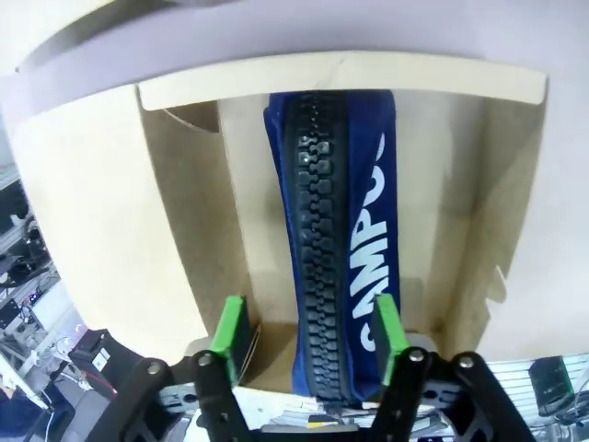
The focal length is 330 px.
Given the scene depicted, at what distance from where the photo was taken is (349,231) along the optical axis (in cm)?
14.7

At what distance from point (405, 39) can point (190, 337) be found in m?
0.254

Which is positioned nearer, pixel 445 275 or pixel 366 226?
pixel 366 226

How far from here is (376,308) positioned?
133 mm

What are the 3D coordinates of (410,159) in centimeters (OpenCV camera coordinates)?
(8.1, -4.7, 21.9)

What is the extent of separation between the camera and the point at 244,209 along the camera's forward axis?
260 mm

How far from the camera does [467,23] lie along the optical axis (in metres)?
0.159

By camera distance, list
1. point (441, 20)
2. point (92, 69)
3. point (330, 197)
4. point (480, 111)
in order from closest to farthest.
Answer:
point (330, 197) < point (441, 20) < point (480, 111) < point (92, 69)

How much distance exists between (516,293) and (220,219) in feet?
0.871

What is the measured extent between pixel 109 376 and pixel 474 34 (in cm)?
198.5

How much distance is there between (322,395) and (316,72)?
0.603 feet

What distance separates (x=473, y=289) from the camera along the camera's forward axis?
0.205m

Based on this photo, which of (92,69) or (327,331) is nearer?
(327,331)

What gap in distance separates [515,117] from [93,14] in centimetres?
30.6

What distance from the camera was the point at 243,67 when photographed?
12.2 centimetres

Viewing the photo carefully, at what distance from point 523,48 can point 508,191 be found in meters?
0.103

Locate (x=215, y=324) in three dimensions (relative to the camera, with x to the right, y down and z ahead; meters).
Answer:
(-0.058, 0.072, 0.231)

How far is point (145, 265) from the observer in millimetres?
206

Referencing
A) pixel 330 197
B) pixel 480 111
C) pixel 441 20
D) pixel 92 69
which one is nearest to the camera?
pixel 330 197

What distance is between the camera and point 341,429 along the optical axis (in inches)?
3.14

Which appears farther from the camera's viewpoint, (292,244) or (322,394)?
(322,394)

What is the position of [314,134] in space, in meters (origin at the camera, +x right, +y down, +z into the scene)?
(0.008, -0.039, 0.136)

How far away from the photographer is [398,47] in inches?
7.04
